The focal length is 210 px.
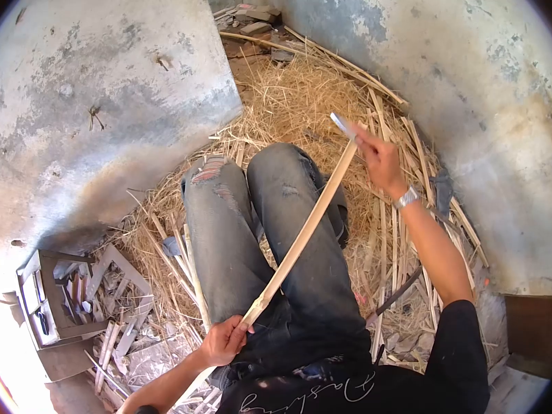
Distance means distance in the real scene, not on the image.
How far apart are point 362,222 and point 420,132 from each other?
540 mm

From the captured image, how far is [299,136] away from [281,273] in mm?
672

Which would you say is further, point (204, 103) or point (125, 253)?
point (125, 253)

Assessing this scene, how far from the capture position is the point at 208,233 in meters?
0.32

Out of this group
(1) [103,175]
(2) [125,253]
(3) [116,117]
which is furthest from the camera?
(2) [125,253]

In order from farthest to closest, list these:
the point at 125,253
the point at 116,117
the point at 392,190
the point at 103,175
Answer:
the point at 125,253, the point at 103,175, the point at 116,117, the point at 392,190

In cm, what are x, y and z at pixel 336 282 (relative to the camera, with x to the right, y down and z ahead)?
(11.3, 13.9, 36.8)

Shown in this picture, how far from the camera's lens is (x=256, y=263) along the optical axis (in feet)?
1.23

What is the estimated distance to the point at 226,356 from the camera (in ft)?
1.01

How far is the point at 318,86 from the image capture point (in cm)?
84.4

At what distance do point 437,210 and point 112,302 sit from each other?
158.3 centimetres

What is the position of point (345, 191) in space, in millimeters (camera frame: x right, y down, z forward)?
(277, -63, 819)

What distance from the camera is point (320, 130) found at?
839 mm

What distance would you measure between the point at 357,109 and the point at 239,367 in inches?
39.39

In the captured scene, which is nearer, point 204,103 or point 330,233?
point 330,233

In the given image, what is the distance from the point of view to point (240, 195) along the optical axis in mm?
343

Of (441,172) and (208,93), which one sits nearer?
(208,93)

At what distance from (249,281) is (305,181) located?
0.20 metres

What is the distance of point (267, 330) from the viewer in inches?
15.33

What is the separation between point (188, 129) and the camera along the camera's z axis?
2.451ft

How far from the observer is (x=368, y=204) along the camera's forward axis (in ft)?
2.59

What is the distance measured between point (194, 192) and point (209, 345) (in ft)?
0.91

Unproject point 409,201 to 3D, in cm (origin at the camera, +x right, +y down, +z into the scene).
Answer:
(25.0, -1.1, 34.4)
